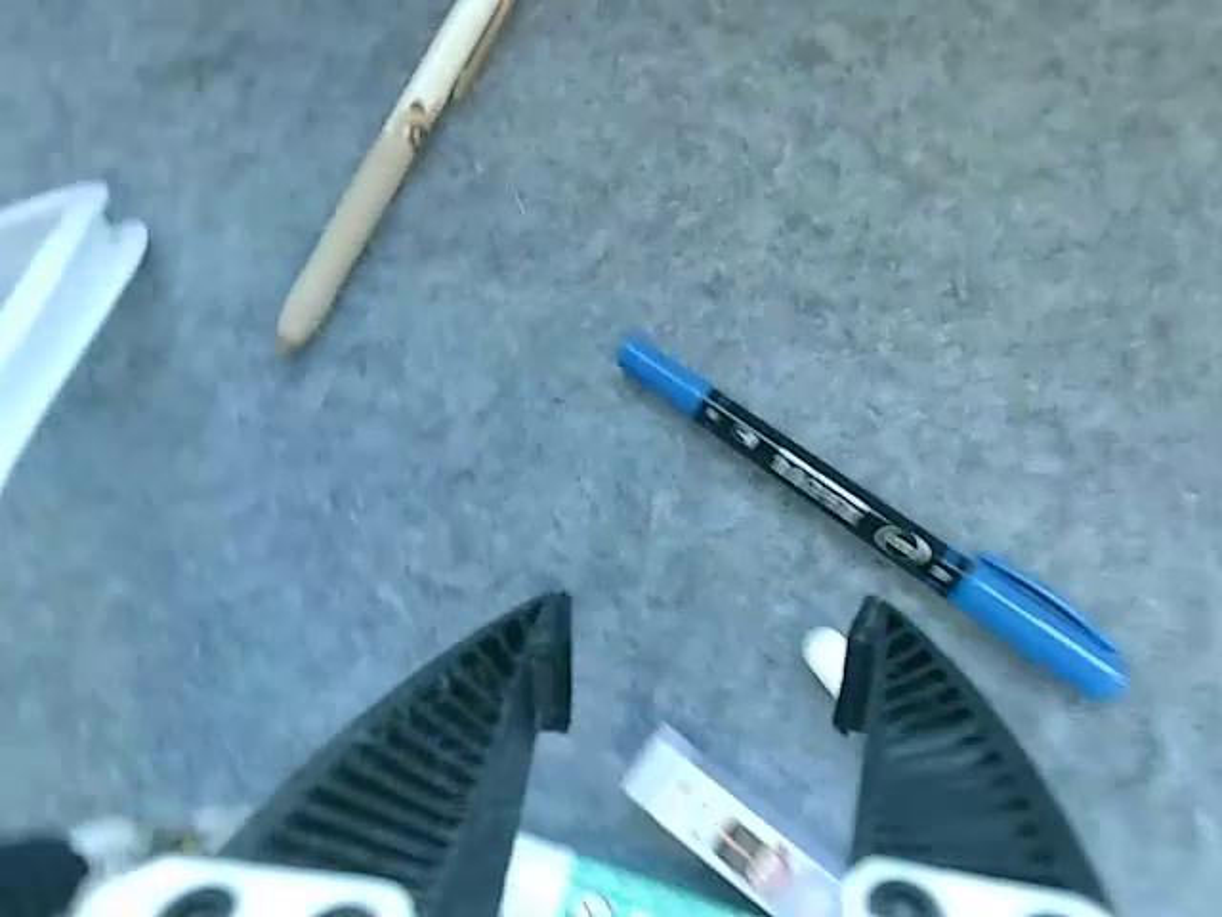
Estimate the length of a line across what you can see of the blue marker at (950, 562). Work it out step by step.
Actual size ≈ 14.2 cm
Endpoints: (636, 338), (1126, 687)
Size in the image = √((1126 - 636)² + (687 - 338)²) = 602 px
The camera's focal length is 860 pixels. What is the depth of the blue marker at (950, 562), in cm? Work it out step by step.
Depth = focal length × actual size / size in the image = 860 × 14.2 / 602 = 20.3 cm
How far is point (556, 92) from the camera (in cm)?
25.0
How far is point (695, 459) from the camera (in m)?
0.23
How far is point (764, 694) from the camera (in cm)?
21.5
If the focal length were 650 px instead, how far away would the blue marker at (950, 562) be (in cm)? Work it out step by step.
Depth = focal length × actual size / size in the image = 650 × 14.2 / 602 = 15.3 cm
